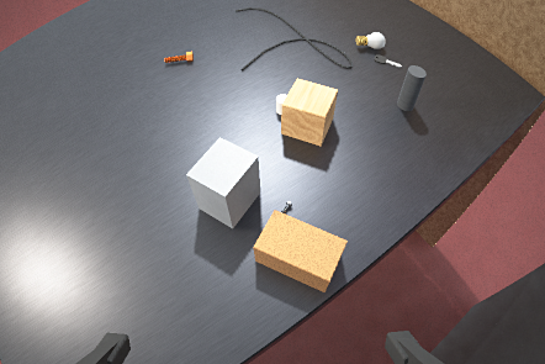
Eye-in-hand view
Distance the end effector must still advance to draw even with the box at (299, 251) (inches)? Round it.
8 inches
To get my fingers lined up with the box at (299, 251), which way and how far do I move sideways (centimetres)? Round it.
4 centimetres right
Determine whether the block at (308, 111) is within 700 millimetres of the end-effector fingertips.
Yes
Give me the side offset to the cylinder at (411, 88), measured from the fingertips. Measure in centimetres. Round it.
21 centimetres right
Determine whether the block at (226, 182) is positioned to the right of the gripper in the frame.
No
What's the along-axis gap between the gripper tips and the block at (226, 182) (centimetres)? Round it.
23 centimetres
